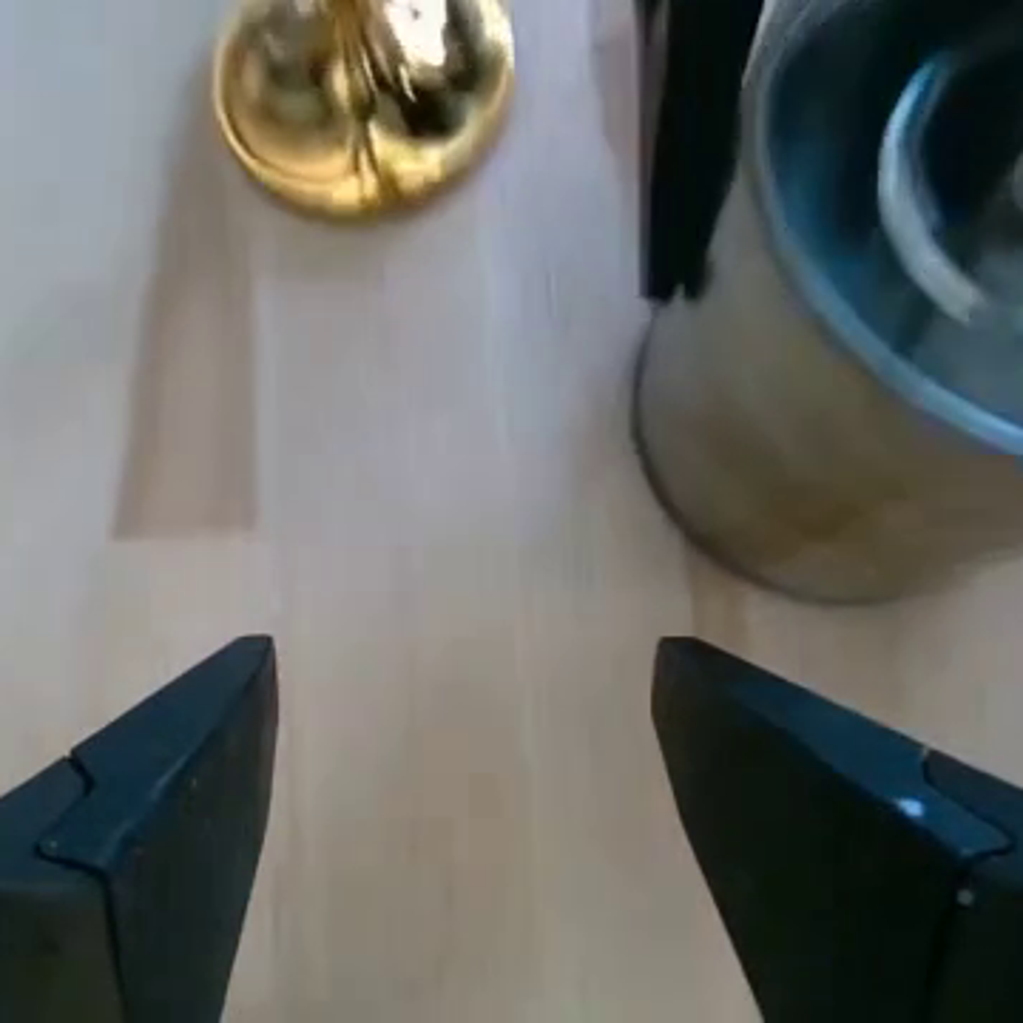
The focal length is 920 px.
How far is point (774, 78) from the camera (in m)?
0.104
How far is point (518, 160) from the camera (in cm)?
19.8
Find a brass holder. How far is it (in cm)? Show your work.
Location: (362, 83)
Opposite edges: (217, 109), (504, 109)
Span in the image = 504 - 217 = 287 px
True span ≈ 6.3 cm
Distance from the camera = focal length · true span / span in the image = 920 · 6.3 / 287 = 20.2 cm
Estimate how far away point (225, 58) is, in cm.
20.3
